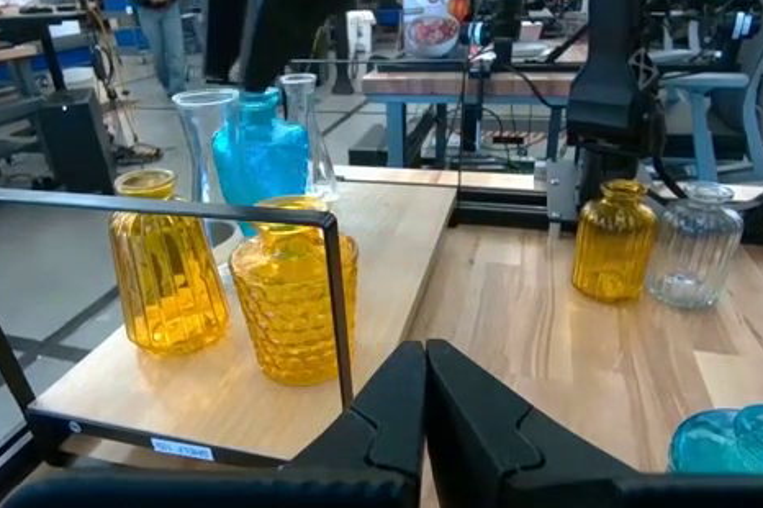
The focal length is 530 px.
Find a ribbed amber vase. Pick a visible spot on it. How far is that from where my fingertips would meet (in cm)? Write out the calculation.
Where the fingertips would meet: at (429, 366), depth ≈ 11.0 cm
Ribbed amber vase: at (614, 233), depth ≈ 44.1 cm
Forward = object depth − fingertip depth = 44.1 − 11.0 = 33.1 cm
Right of the fingertips ≈ 18.6 cm
Down from the fingertips ≈ -5.3 cm
Distance = √(forward² + right² + down²) = √(33.1² + 18.6² + (-5.3)²) = 38.3 cm
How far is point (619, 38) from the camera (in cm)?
47.8
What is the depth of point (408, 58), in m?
1.722
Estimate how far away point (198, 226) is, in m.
0.334
